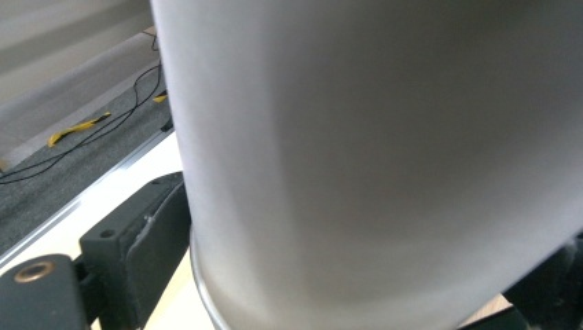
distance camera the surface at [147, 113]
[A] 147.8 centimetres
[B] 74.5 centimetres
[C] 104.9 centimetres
[A] 147.8 centimetres
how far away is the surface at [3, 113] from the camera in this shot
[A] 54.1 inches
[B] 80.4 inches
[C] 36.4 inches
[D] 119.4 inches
[A] 54.1 inches
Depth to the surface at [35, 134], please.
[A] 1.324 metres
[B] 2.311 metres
[A] 1.324 metres
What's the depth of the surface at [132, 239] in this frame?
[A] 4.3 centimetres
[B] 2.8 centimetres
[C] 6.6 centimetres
[C] 6.6 centimetres
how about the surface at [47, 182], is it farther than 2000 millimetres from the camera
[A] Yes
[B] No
[B] No
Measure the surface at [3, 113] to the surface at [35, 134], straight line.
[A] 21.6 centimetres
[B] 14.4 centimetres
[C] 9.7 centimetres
[A] 21.6 centimetres
